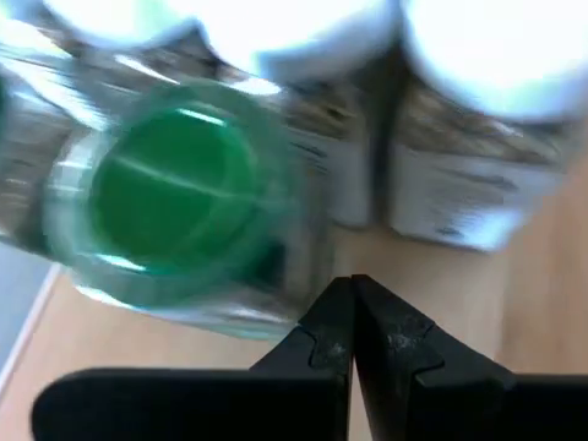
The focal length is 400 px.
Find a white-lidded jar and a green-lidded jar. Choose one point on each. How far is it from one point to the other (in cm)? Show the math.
White-lidded jar: at (292, 47), depth ≈ 8.1 cm
Green-lidded jar: at (186, 219), depth ≈ 7.8 cm
Offset in the image plane ≈ 4.1 cm
Depth offset = 8.1 − 7.8 = 0.3 cm
Distance = √(offset in the image plane² + depth offset²) = √(4.1² + 0.3²) = 4.1 cm
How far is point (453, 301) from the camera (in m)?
0.16
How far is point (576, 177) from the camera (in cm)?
21.2
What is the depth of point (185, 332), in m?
0.17
